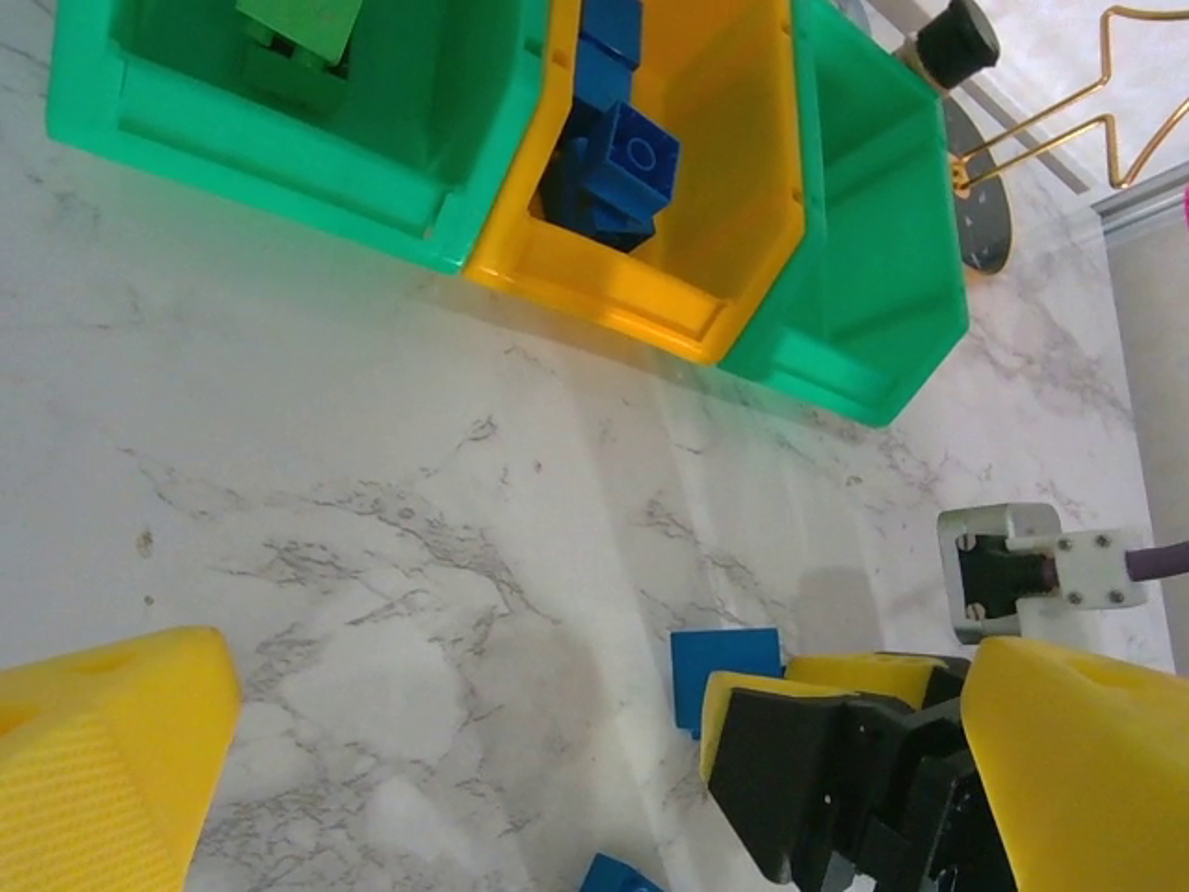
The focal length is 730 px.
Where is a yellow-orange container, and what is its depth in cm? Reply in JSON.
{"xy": [712, 82], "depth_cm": 34.7}
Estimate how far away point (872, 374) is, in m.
0.354
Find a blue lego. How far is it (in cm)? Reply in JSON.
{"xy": [749, 651], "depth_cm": 28.9}
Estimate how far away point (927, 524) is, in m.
0.434
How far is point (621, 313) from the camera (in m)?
0.285
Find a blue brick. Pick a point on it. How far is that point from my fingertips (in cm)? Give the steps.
Where the fingertips would meet: pixel (599, 669), depth: about 9.5 cm
Blue brick: pixel (628, 166), depth: about 27.5 cm
Forward = object depth - fingertip depth = 27.5 - 9.5 = 18.0 cm
Right of the fingertips: about 1.3 cm
Down from the fingertips: about -13.4 cm
Total distance = sqrt(forward^2 + right^2 + down^2) = sqrt(18.0^2 + 1.3^2 + (-13.4)^2) = 22.5 cm
